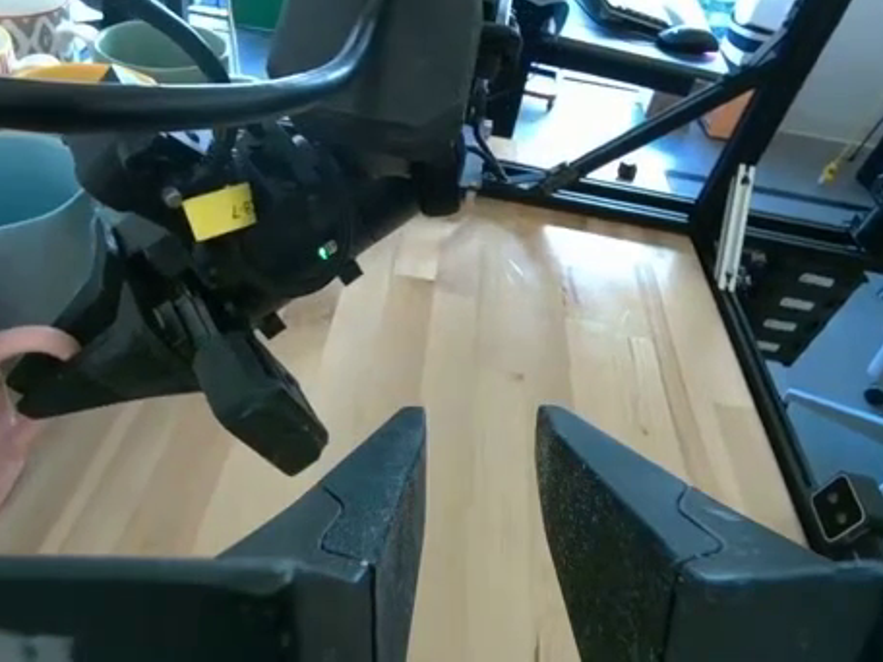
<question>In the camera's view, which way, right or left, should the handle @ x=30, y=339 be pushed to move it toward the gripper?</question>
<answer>right</answer>
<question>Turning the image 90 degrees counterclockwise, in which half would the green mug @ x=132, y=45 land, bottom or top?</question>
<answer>bottom</answer>
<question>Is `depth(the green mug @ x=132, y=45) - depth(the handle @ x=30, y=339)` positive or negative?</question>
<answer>positive</answer>
